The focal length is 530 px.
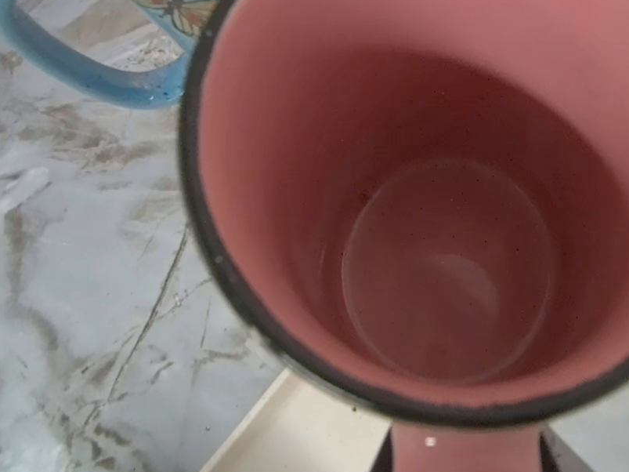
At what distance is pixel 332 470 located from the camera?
0.712 feet

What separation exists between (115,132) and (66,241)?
0.05 m

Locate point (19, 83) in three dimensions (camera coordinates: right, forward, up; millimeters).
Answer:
(-147, 318, 78)

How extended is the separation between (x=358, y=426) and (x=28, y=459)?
0.14 meters

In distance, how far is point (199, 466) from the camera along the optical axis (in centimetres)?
24.1

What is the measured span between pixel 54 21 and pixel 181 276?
161 millimetres

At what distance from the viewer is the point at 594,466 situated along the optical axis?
18.4 cm

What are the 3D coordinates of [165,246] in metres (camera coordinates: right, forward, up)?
(-0.062, 0.267, -0.002)

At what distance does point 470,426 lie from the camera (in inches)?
2.60

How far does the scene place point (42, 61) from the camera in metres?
0.21

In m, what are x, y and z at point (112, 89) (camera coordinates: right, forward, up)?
(-0.078, 0.239, 0.057)

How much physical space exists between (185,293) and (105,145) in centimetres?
8.5

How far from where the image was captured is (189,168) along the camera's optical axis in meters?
0.08

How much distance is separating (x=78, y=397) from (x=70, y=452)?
0.02 m

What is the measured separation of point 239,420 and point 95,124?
15.4cm

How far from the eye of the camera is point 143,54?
29.5 centimetres

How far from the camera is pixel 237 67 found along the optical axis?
0.295 ft

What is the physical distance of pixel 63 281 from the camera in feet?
0.92
